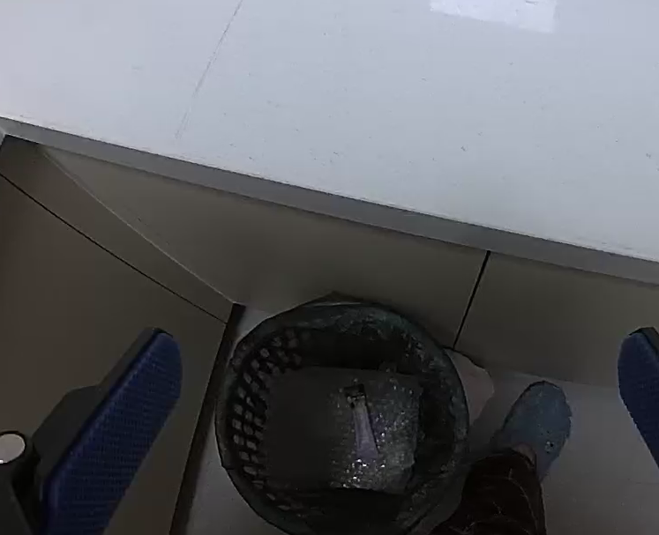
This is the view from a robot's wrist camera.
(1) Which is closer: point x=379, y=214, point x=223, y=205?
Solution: point x=379, y=214
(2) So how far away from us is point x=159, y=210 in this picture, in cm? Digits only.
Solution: 54.2
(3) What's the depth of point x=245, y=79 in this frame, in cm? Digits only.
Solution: 33.0
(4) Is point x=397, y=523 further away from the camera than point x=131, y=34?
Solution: yes
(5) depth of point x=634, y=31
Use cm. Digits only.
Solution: 29.6
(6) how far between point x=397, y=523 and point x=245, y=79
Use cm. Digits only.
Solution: 45.5
